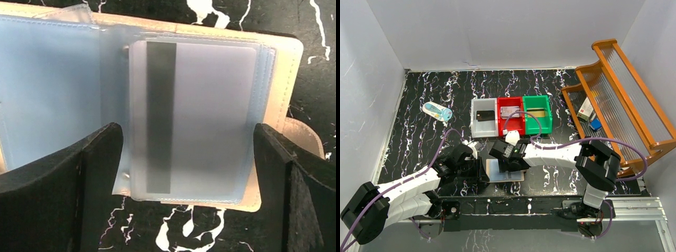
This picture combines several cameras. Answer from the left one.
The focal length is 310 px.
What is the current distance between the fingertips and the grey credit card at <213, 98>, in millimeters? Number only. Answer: 20
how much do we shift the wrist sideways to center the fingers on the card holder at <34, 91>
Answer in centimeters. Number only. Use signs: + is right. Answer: -7.4
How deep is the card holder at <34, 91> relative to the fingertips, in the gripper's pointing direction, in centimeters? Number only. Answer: 1.6
